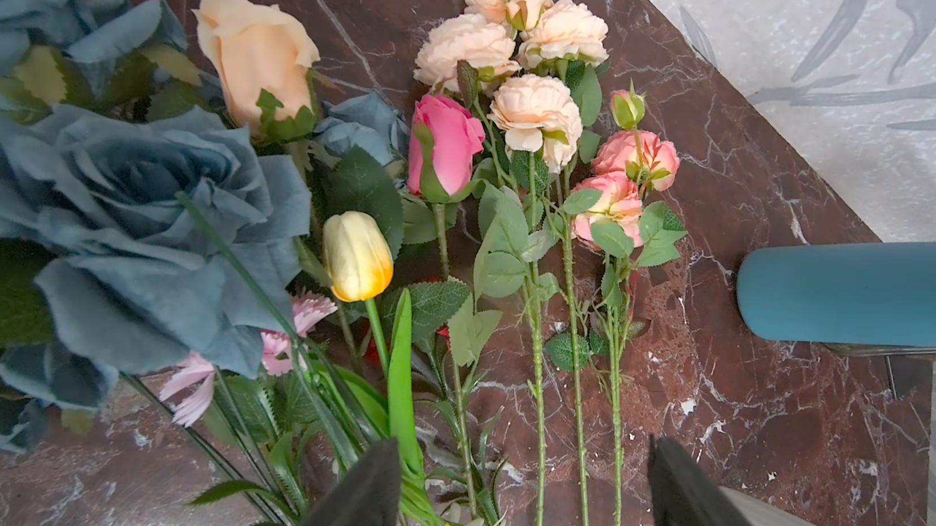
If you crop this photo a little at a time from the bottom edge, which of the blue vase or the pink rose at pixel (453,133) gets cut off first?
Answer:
The blue vase.
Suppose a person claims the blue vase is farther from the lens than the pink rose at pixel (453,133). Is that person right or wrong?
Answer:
Right.
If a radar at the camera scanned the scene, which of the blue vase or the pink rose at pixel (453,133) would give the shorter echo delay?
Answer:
The pink rose.
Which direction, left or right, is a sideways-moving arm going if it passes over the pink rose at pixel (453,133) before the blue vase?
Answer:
Right.
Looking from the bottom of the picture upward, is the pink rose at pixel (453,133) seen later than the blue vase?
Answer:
Yes.
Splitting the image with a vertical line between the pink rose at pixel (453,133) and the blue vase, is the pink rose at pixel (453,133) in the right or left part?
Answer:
Left.
